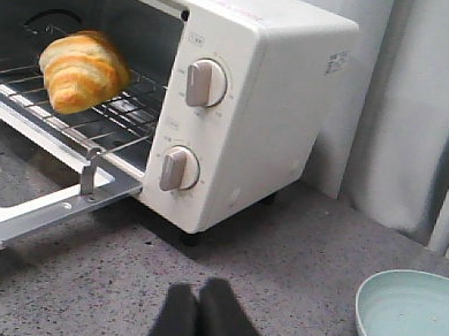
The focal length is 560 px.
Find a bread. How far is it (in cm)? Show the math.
Pixel: (83, 67)
Endpoints: (43, 85), (121, 55)
Size in pixels = √((121 − 43)² + (85 − 55)²) = 84 px
Actual size ≈ 7.6 cm
Distance = focal length × actual size / size in pixels = 560 × 7.6 / 84 = 50.7 cm
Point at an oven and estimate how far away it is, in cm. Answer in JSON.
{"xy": [249, 93], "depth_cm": 42.1}
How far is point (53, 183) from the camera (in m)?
0.529
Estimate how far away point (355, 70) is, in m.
0.642
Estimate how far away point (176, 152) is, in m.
0.447
